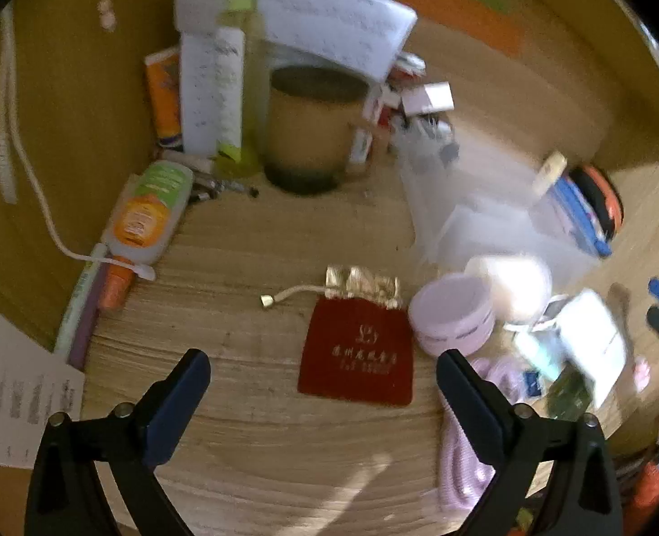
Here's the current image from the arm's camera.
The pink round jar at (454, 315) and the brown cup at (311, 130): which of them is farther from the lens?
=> The brown cup is more distant.
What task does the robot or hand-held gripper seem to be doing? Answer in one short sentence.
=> It seems to be reaching with an open gripper toward items on a cluttered wooden surface, perhaps to pick one up.
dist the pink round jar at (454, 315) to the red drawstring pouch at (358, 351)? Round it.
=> That's roughly 7 centimetres.
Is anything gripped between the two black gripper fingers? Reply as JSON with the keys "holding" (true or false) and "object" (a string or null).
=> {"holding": false, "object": null}
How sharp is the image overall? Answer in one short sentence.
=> The image is somewhat soft and smeary, so small text is hard to read.
